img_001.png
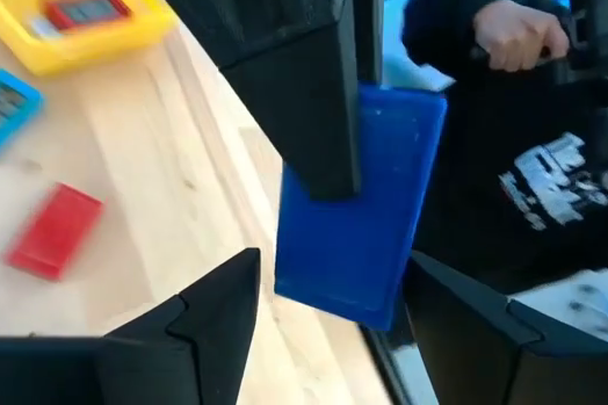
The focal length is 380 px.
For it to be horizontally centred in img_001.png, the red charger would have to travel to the right.
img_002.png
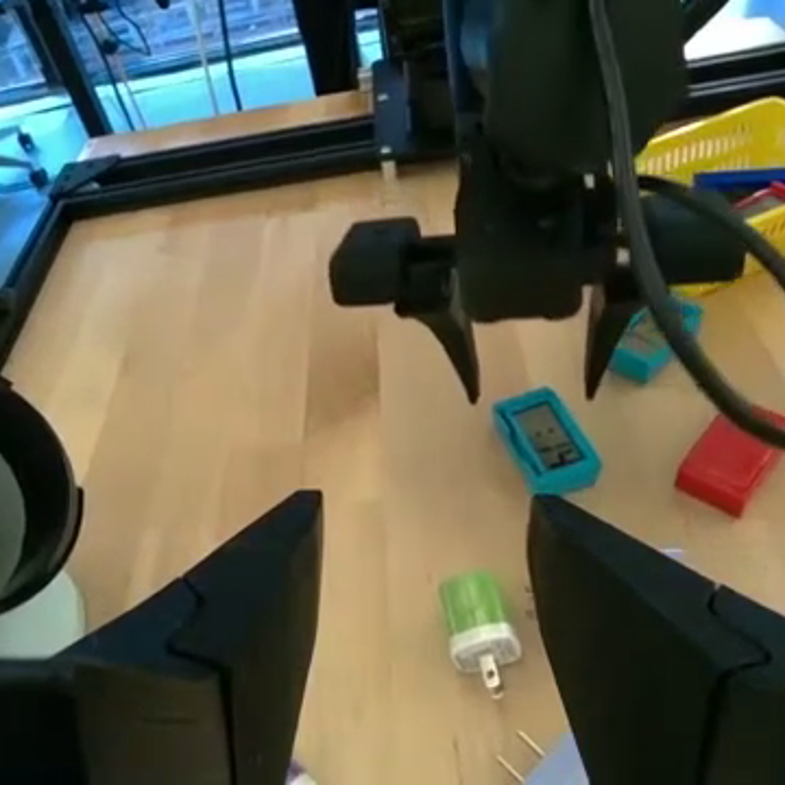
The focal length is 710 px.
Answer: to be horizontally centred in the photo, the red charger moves left.
